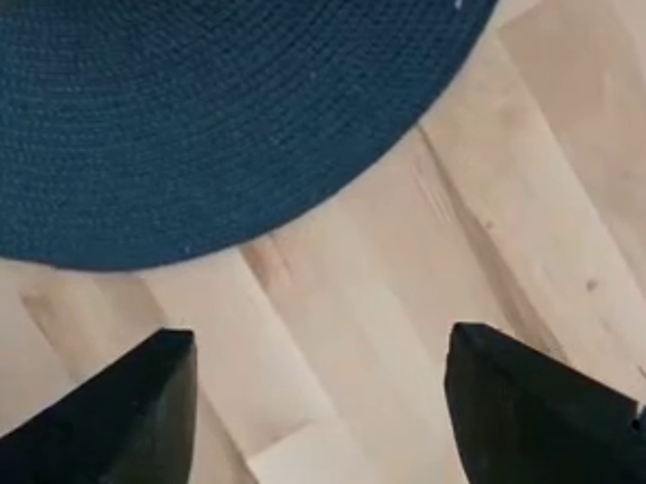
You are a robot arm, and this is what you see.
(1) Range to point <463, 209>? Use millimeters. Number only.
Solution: 310
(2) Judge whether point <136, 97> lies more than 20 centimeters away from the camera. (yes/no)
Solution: Yes
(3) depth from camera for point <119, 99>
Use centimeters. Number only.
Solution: 29.0
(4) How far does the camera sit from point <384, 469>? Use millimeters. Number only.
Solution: 320
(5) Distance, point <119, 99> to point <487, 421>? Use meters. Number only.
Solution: 0.237
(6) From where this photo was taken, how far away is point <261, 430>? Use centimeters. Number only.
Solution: 31.3
